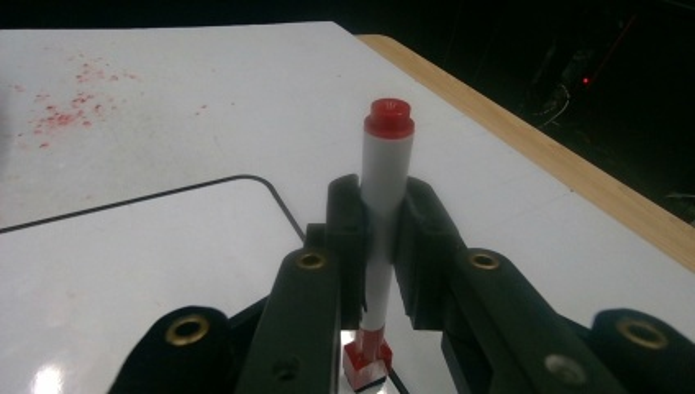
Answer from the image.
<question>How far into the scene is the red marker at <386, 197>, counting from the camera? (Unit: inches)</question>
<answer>~3.5 inches</answer>
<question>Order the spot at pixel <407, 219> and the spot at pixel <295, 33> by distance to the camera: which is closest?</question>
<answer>the spot at pixel <407, 219></answer>
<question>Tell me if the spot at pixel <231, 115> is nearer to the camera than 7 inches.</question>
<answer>no</answer>
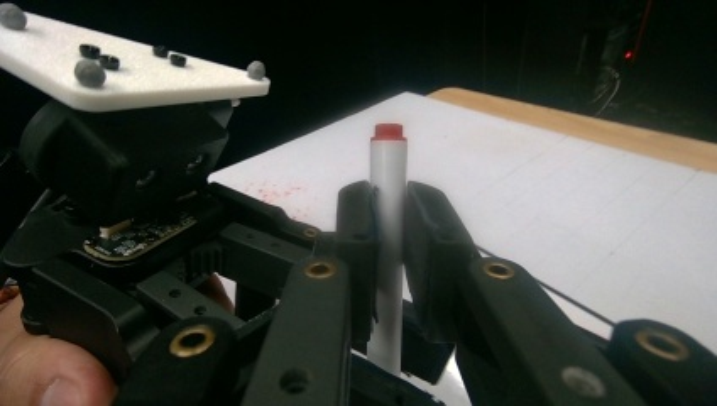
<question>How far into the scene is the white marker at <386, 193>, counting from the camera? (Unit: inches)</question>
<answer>~3.7 inches</answer>
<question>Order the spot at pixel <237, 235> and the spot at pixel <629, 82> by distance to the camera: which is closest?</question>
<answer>the spot at pixel <237, 235></answer>
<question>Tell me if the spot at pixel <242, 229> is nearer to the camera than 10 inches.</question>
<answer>yes</answer>
